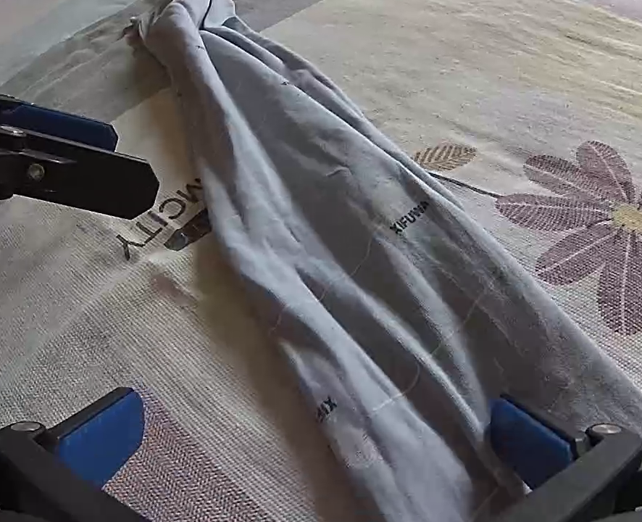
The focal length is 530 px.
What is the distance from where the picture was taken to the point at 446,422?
5.89 inches

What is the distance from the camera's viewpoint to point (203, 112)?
0.901 feet

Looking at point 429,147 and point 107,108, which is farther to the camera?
point 107,108

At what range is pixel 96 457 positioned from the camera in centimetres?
10.4

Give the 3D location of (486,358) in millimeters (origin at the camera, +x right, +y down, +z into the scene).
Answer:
(51, 30, 158)

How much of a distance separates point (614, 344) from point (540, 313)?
0.092 feet

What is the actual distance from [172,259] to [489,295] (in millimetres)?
127

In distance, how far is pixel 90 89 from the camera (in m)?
0.356

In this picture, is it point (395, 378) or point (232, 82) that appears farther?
point (232, 82)

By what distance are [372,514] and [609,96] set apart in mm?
233

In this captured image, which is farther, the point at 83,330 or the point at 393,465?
the point at 83,330

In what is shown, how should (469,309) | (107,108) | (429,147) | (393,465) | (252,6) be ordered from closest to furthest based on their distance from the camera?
(393,465), (469,309), (429,147), (107,108), (252,6)

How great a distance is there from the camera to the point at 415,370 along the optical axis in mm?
162

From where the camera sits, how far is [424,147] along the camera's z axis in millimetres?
241

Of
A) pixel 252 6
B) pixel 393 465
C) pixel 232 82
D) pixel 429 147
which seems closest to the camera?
pixel 393 465

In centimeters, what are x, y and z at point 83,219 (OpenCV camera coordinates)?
(-11.8, -2.1, 25.1)

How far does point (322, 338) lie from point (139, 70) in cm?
27.8

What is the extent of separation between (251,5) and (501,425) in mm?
385

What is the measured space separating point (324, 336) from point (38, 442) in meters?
0.105

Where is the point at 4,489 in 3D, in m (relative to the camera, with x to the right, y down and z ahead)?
(-0.054, 0.039, 0.075)

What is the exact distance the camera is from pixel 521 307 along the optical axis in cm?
16.3

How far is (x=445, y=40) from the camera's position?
0.306m

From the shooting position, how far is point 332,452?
5.98 inches
